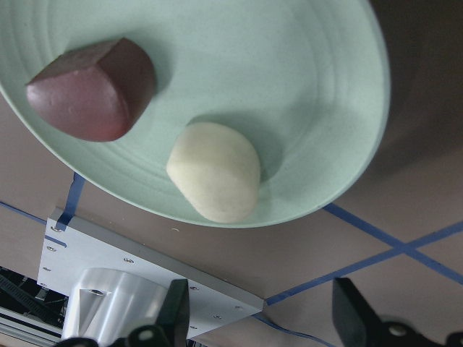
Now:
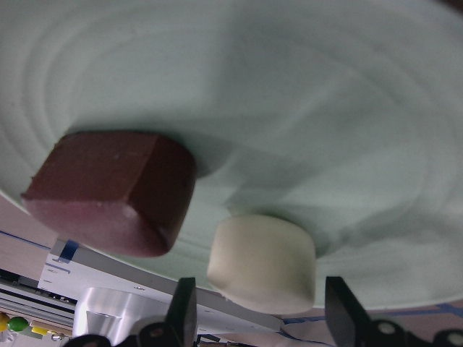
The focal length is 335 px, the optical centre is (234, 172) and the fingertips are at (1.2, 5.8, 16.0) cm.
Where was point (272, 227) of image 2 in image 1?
[218, 129]
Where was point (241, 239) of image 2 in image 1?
[193, 138]
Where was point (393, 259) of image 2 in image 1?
[319, 160]
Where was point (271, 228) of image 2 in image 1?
[217, 130]
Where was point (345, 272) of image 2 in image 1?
[289, 186]
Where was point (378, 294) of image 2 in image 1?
[314, 197]
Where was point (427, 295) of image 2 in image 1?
[344, 181]
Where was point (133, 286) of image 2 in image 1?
[123, 257]
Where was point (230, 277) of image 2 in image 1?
[187, 165]
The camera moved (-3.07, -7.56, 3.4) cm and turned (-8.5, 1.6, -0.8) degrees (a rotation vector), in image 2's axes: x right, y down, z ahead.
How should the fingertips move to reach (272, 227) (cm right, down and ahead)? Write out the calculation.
Same point in image 1: (218, 129)
Lens distortion: small
Without the rotation = (218, 129) rotated by (8.5, -1.6, 0.8) degrees = (209, 77)
Disparity in y = 77 - 227 = -150 px
Pixels from centre = 77 - 172 = -95 px
Depth = (focal length · move down - pixels from centre · move ahead) / disparity = (335 · (-7.56) - (-95) · 3.4) / (-150) = (-2532.6 - (-323)) / (-150) = -2209.6 / (-150) = 14.7 cm
Right of the camera = (x - centre x) · depth / focal length = (272 - 234) · 14.7 / 335 = 1.7 cm
Down from the camera = (y - centre y) · depth / focal length = (227 - 172) · 14.7 / 335 = 2.4 cm
From the fingertips = (right, down, depth) - fingertips = (1.7, 2.4, 14.7) - (1.2, 5.8, 16.0) = (0.5, -3.4, -1.3) cm
Would the fingertips close on that exact spot? no
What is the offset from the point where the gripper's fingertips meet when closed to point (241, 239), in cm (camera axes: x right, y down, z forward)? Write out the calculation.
Same point in image 1: (193, 138)
Lens distortion: small
Without the rotation = (193, 138) rotated by (8.5, -1.6, 0.8) degrees = (183, 86)
Disparity in y = 86 - 239 = -153 px
Pixels from centre = 86 - 172 = -86 px
Depth = (focal length · move down - pixels from centre · move ahead) / disparity = (335 · (-7.56) - (-86) · 3.4) / (-153) = (-2532.6 - (-292.4)) / (-153) = -2240.2 / (-153) = 14.6 cm
Right of the camera = (x - centre x) · depth / focal length = (241 - 234) · 14.6 / 335 = 0.3 cm
Down from the camera = (y - centre y) · depth / focal length = (239 - 172) · 14.6 / 335 = 2.9 cm
From the fingertips = (right, down, depth) - fingertips = (0.3, 2.9, 14.6) - (1.2, 5.8, 16.0) = (-0.9, -2.9, -1.4) cm
Would the fingertips close on that exact spot? no
